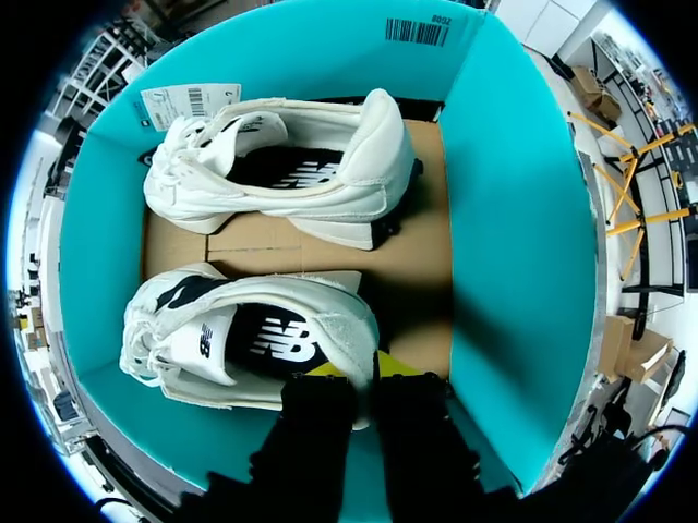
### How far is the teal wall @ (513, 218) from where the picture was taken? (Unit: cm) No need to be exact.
10 centimeters

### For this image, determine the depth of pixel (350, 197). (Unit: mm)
116 millimeters

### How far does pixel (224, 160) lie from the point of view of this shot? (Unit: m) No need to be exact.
0.10 meters

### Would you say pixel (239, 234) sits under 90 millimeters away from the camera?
no

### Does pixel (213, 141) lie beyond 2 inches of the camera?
yes

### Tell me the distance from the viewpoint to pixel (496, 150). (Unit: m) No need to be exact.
0.11 meters

